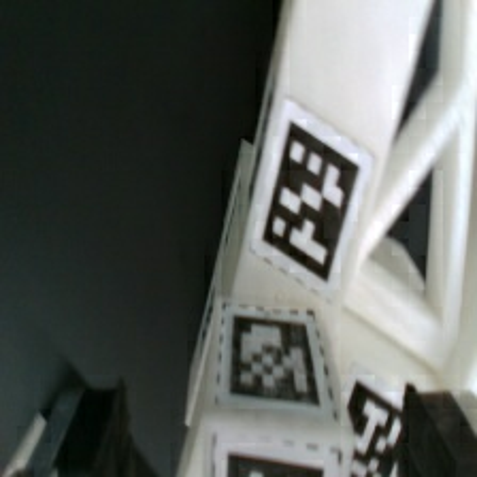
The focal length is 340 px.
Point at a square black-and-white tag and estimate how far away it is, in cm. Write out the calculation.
Position in the image: (309, 186)
Edges: (258, 182), (356, 210)
Span in the image = √((356 − 258)² + (210 − 182)²) = 102 px
Physical span ≈ 2.6 cm
Distance = focal length × physical span ÷ span in the image = 340 × 2.6 ÷ 102 = 8.7 cm
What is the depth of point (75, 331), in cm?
21.4
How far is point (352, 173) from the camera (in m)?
0.088
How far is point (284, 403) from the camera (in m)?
0.071
